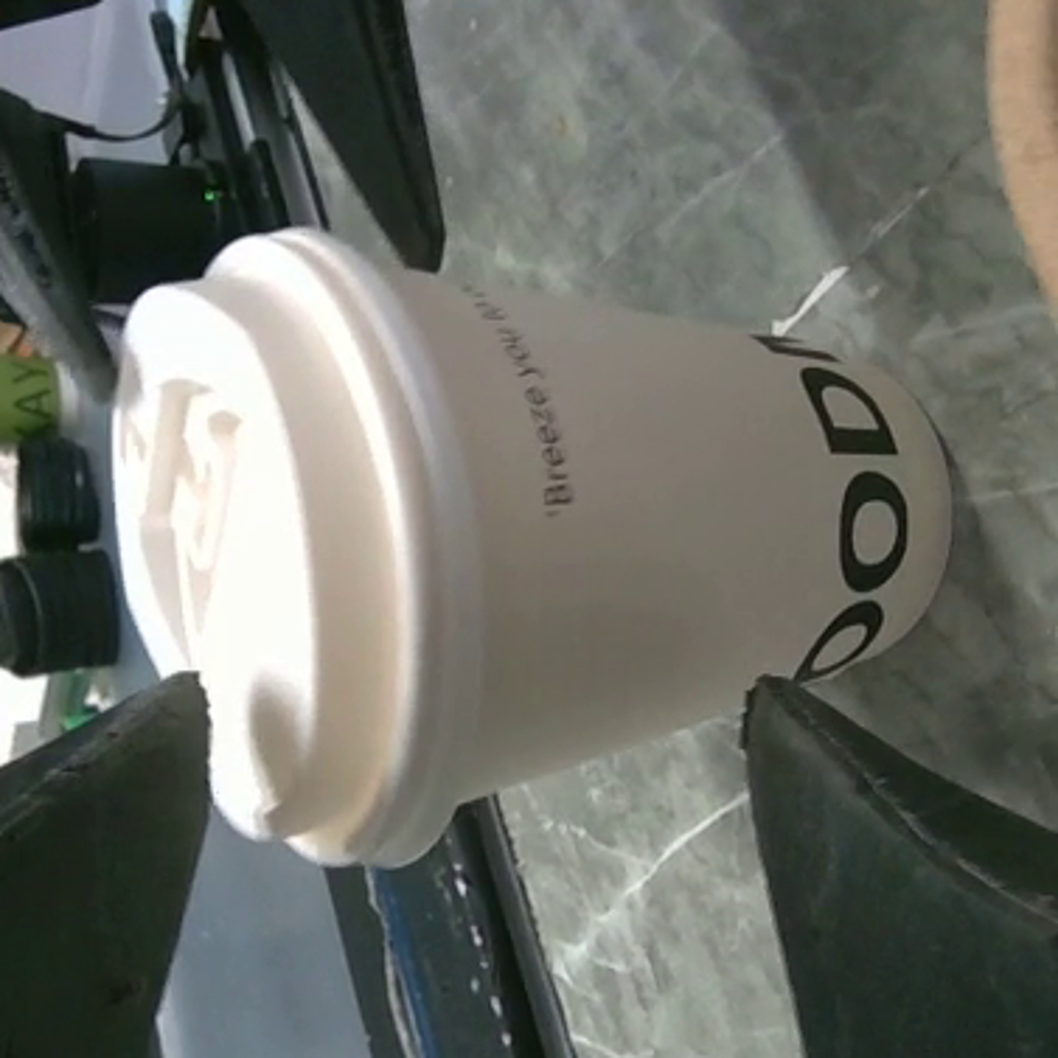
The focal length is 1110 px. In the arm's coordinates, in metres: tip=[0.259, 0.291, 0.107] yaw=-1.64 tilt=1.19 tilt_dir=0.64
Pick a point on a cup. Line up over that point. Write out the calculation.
Cup: at (461, 543)
Where the gripper would land: (478, 700)
Offset right in the image ≈ 0.019 m
Offset up in the image ≈ 0.023 m
Image right, in the arm's axes = (cos(yaw), sin(yaw)) = (cos(-1.64), sin(-1.64)) = (-0.069, -0.998)
Image up, in the arm's axes = (-sin(yaw), cos(yaw)) = (0.998, -0.069)
Move = offset right × image right + offset up × image up = 0.019 × (-0.069, -0.998) + 0.023 × (0.998, -0.069) = (0.022, -0.021) m
Target = tip + move = (0.259, 0.291) + (0.022, -0.021) = (0.281, 0.270) m
Distance to move = √(0.022² + (-0.021)²) = 0.030 m
Lined up to begin with (within 0.02 m)? 0.030 ≥ 0.02, so no
